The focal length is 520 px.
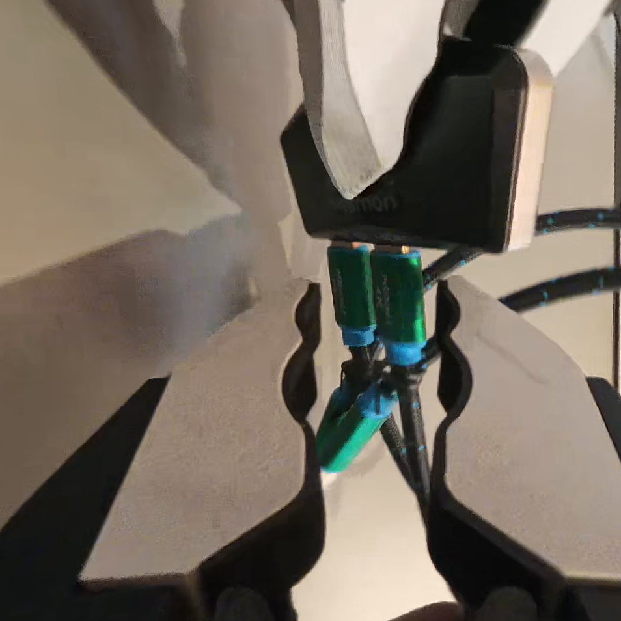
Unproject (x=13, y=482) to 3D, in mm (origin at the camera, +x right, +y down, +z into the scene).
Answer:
(-81, 48, 159)

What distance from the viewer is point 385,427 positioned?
0.172m

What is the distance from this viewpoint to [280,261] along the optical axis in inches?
8.21

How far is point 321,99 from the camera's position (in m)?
0.106

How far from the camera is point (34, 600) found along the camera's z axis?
6.5 cm

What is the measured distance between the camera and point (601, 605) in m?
0.055

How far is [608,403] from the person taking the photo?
0.268 feet

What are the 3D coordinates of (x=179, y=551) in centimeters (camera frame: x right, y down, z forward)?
(-1.6, 3.0, 6.8)

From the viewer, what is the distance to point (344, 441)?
0.172 metres

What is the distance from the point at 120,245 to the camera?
175 mm

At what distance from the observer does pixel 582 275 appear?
126 millimetres

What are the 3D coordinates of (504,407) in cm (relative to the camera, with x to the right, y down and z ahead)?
(3.3, 1.6, 8.3)
